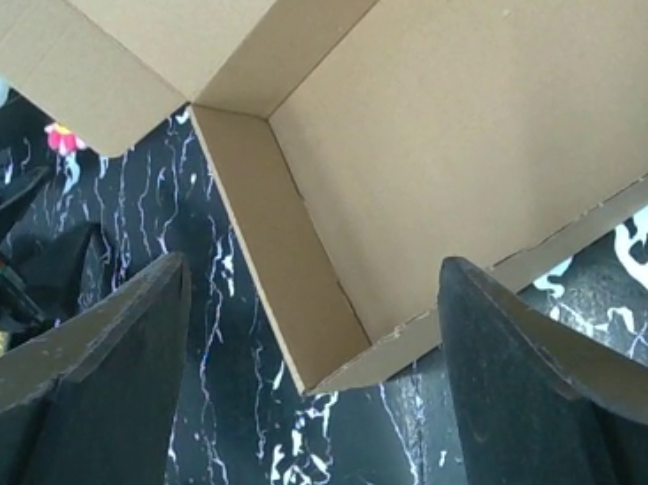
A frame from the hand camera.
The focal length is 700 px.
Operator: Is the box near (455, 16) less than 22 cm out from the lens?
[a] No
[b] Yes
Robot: a
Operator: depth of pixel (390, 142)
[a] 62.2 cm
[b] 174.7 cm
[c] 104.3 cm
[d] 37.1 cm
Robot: d
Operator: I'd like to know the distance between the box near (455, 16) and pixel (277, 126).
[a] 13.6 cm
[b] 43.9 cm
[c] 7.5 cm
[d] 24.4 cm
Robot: a
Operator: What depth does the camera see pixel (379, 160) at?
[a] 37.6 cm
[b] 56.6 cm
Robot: a
